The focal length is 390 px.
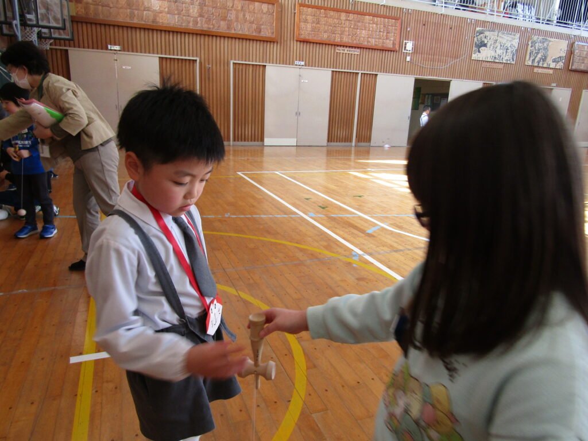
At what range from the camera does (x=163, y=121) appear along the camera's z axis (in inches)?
40.3

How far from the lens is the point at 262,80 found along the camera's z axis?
13.2 m

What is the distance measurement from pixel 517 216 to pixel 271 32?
1367 centimetres

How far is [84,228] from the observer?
10.3 feet

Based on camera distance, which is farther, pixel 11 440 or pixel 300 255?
pixel 300 255

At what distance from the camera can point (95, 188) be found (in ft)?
9.52

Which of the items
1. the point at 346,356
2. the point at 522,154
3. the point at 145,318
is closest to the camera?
the point at 522,154

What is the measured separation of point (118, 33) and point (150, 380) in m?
12.6

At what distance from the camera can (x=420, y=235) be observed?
475 cm

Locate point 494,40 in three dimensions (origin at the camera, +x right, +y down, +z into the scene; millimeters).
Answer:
(7959, -7160, 15508)

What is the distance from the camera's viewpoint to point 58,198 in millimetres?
5719

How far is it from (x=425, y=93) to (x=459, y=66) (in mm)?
3713

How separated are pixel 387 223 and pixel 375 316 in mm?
4306

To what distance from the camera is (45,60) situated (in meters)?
2.86

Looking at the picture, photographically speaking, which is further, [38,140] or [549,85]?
[549,85]

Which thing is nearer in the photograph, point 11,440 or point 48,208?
point 11,440

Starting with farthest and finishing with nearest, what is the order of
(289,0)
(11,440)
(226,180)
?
(289,0)
(226,180)
(11,440)

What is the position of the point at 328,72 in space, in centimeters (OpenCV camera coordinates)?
(124, -528, 1388)

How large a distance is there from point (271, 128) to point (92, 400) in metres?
12.6

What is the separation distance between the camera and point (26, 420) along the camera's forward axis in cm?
175

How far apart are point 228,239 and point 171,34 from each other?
9.98 metres

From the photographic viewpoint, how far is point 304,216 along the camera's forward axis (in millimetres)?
5242

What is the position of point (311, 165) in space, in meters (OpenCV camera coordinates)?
(0.44, -1.39, 9.86)
